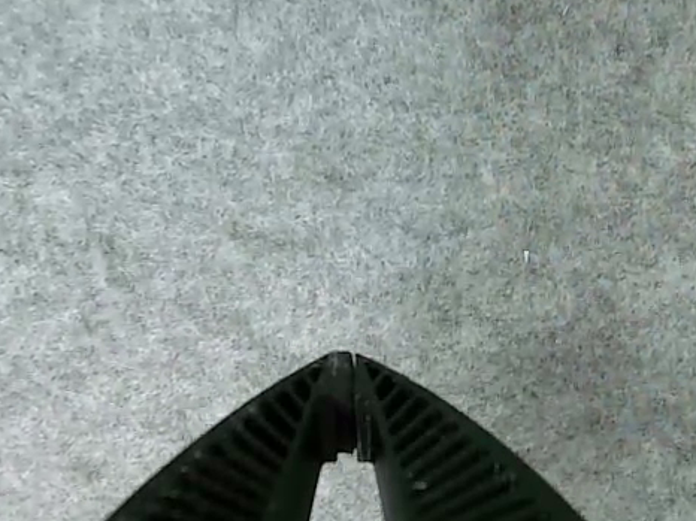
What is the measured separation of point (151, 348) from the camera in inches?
9.00

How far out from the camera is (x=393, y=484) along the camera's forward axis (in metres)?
0.097

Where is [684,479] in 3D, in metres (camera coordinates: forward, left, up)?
(0.235, -0.119, -0.077)

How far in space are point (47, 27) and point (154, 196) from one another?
57 mm

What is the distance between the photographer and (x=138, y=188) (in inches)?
8.48

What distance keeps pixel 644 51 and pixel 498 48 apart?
4.4 centimetres

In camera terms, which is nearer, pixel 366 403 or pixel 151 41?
pixel 366 403

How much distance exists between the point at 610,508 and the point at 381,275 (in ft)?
0.389

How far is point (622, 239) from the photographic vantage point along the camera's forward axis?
0.215 meters

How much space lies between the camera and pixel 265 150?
0.693 ft

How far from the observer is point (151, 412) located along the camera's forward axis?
0.234 m

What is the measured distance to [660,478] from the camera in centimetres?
23.5

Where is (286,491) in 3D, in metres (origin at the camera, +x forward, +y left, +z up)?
(0.098, 0.009, -0.033)

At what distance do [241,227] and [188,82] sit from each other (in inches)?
1.82

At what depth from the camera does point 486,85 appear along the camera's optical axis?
205 millimetres

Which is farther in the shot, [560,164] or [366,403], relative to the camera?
[560,164]

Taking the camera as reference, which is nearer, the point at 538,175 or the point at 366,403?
the point at 366,403

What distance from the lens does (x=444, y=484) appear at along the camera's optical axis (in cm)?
9.4

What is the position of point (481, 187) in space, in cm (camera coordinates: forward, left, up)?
(21.2, -4.2, 2.3)

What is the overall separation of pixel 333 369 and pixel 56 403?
146mm

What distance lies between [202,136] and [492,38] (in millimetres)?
92
